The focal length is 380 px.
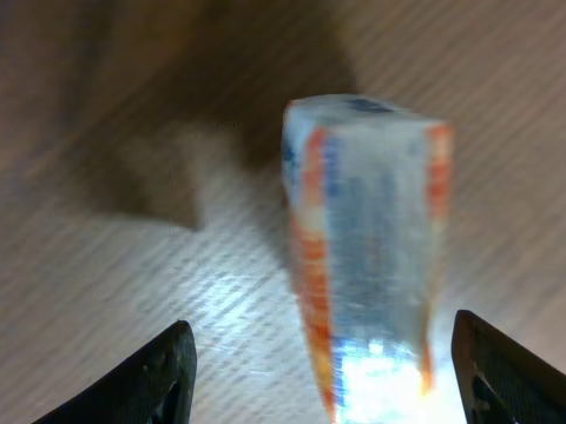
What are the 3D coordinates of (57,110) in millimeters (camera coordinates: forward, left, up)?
(107, 60, 27)

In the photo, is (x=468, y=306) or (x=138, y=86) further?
(x=468, y=306)

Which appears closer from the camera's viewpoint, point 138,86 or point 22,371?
point 138,86

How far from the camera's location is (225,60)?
107 millimetres

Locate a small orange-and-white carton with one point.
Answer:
(366, 237)

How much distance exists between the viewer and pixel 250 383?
148mm

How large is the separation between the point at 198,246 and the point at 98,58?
2.36 inches

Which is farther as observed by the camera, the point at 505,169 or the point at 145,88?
the point at 505,169

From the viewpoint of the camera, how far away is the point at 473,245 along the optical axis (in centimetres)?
14.0

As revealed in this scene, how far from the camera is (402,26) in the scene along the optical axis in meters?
0.109

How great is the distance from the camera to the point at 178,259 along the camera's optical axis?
12.7cm

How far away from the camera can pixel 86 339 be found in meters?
0.132

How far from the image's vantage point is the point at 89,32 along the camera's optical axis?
10.1 cm

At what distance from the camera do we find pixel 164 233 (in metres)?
0.123

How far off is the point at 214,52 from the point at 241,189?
0.131 feet

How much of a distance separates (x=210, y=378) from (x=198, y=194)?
0.072m

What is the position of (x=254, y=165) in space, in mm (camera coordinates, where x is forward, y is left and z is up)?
(119, 9, 14)

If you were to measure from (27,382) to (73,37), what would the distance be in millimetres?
112
